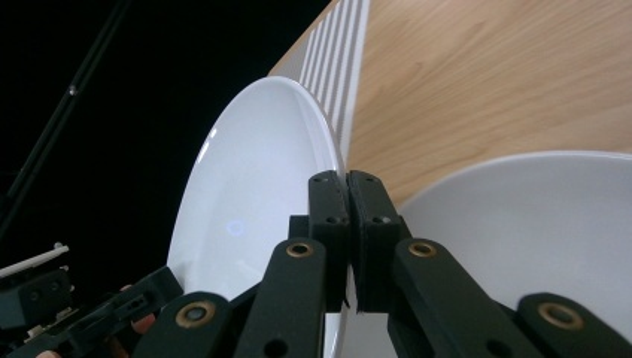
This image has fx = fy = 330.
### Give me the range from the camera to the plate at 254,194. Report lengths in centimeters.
20.4 cm or so.

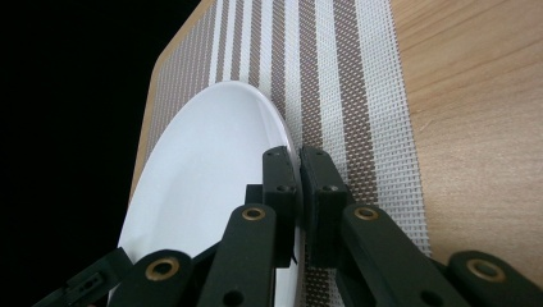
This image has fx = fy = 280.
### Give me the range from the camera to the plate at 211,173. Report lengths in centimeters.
18.2 cm or so.

